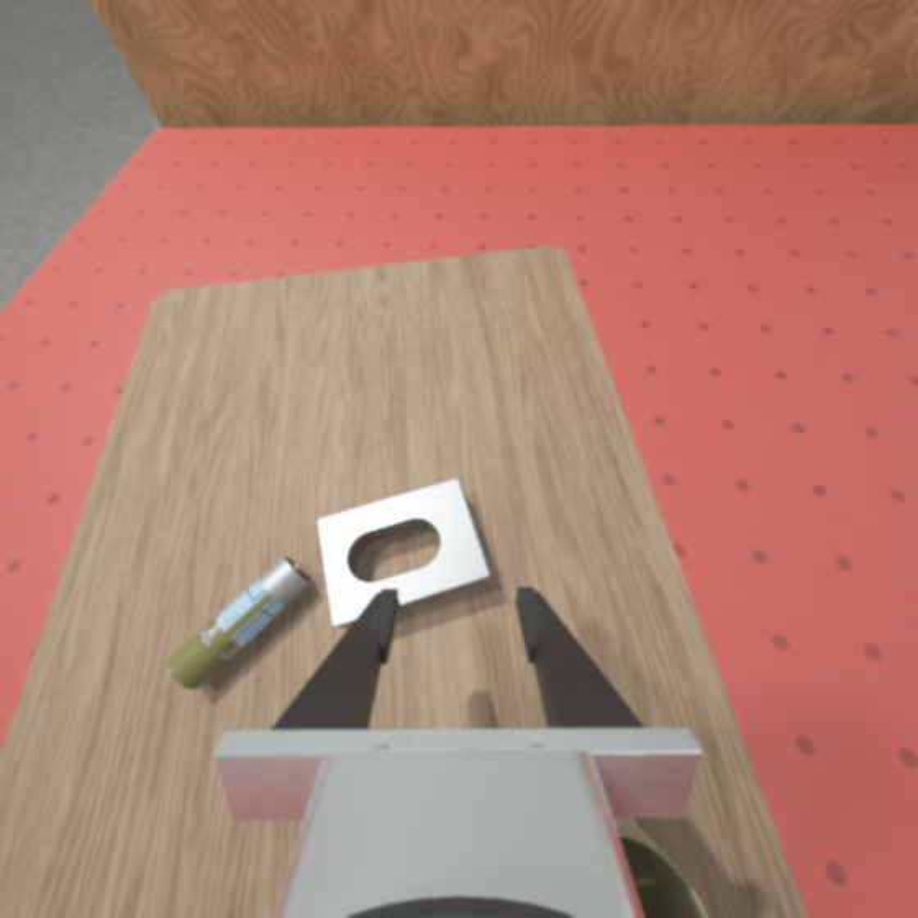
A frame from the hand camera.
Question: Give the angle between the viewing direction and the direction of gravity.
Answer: 27°

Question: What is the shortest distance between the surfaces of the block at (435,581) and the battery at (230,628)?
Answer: 0.012 metres

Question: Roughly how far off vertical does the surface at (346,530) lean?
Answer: 89°

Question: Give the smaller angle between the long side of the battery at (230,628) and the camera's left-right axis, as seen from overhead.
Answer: 46°

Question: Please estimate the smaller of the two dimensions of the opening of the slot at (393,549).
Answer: 0.029 metres

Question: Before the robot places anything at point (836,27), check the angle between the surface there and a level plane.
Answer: 90°

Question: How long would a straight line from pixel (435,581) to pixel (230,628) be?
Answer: 0.104 metres

